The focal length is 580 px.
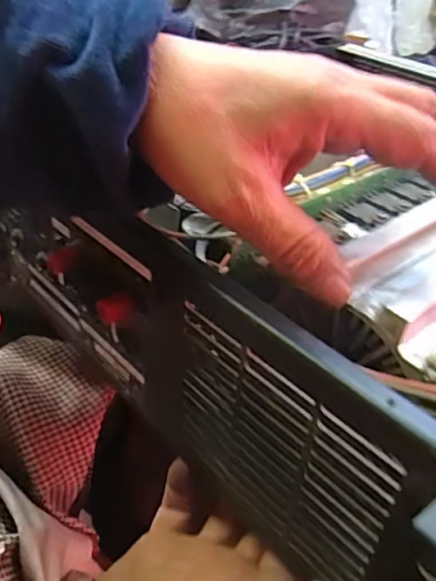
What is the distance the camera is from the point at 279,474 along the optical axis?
0.898ft

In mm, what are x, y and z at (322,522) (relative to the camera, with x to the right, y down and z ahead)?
(47, 105, 260)

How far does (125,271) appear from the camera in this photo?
1.038 ft

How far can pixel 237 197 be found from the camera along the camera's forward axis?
23.4 cm

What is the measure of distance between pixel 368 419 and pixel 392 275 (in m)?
0.103

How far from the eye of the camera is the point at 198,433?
0.322 m

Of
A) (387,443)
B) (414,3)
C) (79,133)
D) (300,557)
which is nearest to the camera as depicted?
(387,443)

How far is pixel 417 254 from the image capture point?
0.315 metres

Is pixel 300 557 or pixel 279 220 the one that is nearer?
pixel 279 220

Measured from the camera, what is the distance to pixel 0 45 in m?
0.236

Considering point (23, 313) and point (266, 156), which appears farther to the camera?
point (23, 313)

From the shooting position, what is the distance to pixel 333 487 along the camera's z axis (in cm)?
24.6

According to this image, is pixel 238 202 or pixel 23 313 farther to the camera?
pixel 23 313

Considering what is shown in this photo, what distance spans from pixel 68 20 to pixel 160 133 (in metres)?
0.062

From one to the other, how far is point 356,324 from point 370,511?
3.35 inches

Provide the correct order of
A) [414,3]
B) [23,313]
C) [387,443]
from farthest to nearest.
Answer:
[414,3]
[23,313]
[387,443]

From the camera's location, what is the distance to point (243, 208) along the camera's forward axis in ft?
0.771

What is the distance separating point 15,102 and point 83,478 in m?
0.380

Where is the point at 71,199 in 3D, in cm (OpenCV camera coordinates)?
(-6.8, -4.2, 27.2)

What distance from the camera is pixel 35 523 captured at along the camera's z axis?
0.442 metres

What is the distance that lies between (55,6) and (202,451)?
23.0 centimetres

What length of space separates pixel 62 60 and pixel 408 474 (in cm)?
20.6

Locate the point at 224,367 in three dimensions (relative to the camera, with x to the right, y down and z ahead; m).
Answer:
(0.003, 0.037, 0.278)
